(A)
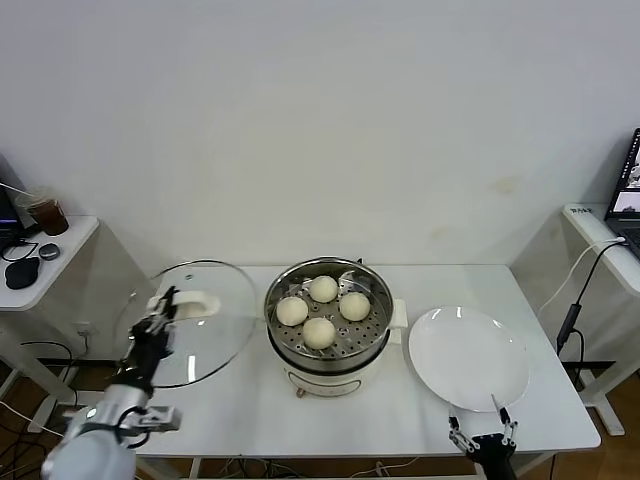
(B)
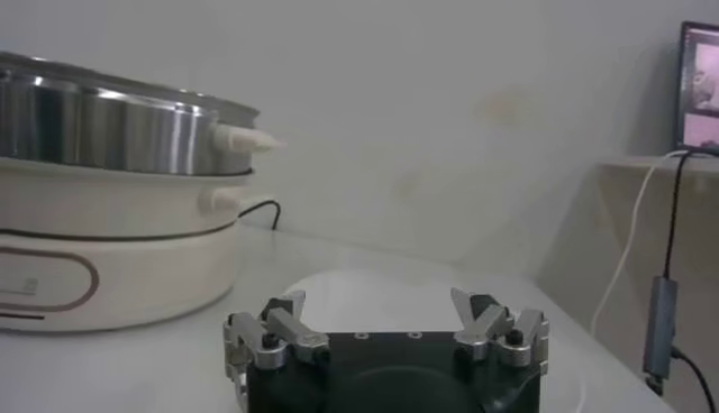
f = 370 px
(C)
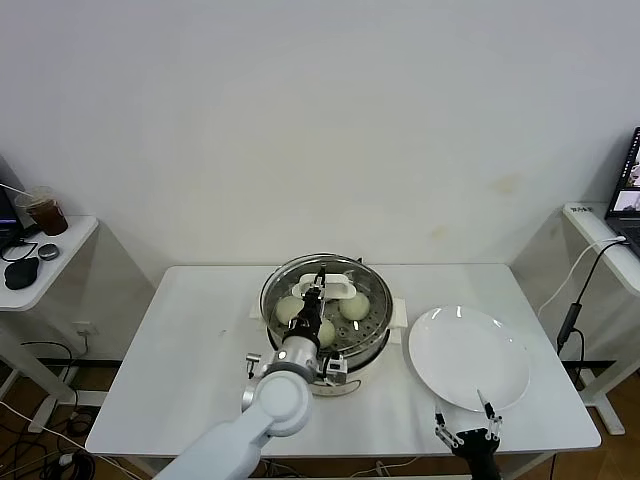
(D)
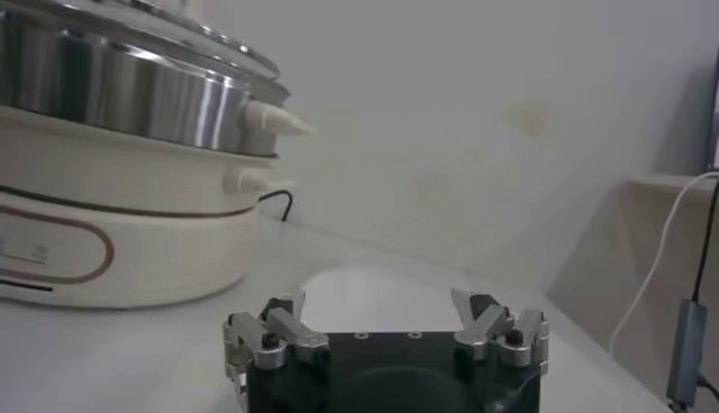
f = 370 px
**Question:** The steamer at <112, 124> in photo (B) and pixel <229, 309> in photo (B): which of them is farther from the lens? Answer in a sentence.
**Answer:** That would be pixel <229, 309> in photo (B).

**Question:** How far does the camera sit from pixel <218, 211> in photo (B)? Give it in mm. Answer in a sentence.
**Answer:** It's 366 millimeters away.

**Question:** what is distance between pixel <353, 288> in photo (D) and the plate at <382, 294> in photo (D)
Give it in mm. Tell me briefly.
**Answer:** Roughly 40 millimeters in a straight line.

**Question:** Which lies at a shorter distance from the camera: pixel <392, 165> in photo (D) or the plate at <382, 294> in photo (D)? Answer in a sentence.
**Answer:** I'd say the plate at <382, 294> in photo (D).

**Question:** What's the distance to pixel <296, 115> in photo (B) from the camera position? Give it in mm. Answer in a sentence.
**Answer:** It's roughly 734 millimeters from the lens.

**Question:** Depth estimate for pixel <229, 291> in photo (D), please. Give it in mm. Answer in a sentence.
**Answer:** The camera is 399 millimeters from pixel <229, 291> in photo (D).

